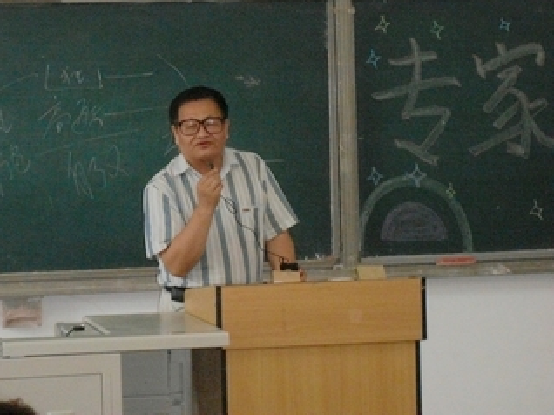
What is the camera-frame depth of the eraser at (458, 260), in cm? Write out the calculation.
Edge pixels: (435, 261), (476, 260)
Real size parallel to the image plane ≈ 15.5 cm
Size in pixels = sqrt((476 - 435)^2 + (261 - 260)^2) = 41 px
Focal length ≈ 2170 px
Distance from the camera = focal length * real size / size in pixels = 2170 * 15.5 / 41 = 820.4 cm
